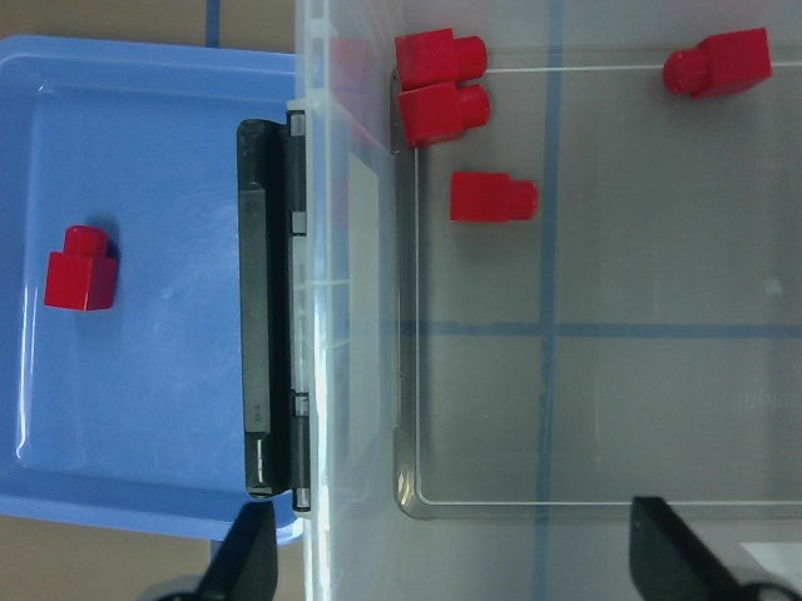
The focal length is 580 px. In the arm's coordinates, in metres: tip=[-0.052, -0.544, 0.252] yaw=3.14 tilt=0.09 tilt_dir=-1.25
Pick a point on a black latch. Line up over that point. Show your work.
Black latch: pixel (271, 149)
Going straight down, the gripper lands at: (435, 373)
Gap right in the picture ≈ -0.073 m
Gap up in the picture ≈ 0.125 m
Picture right, in the arm's axes = (cos(yaw), sin(yaw)) = (cos(3.14), sin(3.14)) = (-1.000, 0.002)
Picture up, in the arm's axes = (-sin(yaw), cos(yaw)) = (-0.002, -1.000)
Move = gap right * picture right + gap up * picture up = -0.073 * (-1.000, 0.002) + 0.125 * (-0.002, -1.000) = (0.073, -0.125) m
Goal = tip + move = (-0.052, -0.544) + (0.073, -0.125) = (0.021, -0.669) m
Distance to move = sqrt(0.073^2 + (-0.125)^2) = 0.145 m
Lined up before the move (within 0.02 m)? 0.145 >= 0.02, so no
